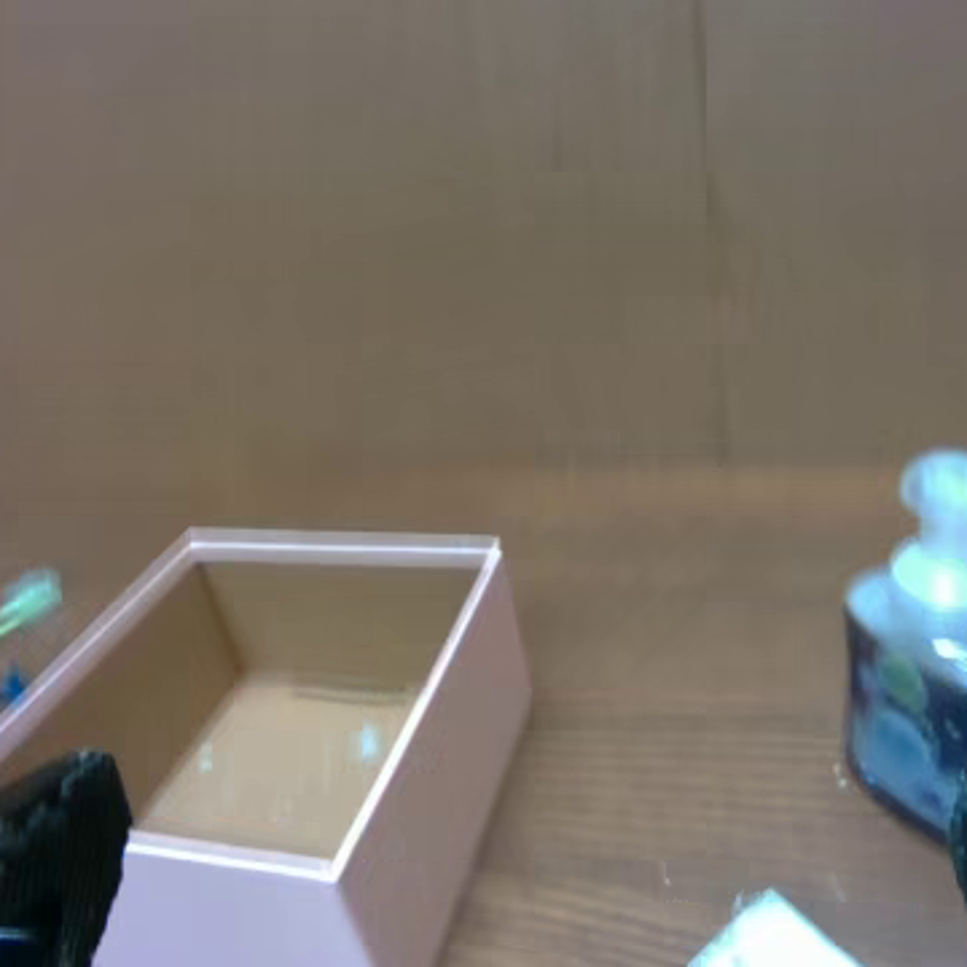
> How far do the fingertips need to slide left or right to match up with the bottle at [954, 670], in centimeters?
right by 15.7 centimeters
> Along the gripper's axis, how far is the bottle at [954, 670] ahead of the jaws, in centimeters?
19.2 centimeters
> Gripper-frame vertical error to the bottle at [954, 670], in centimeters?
down by 12.6 centimeters
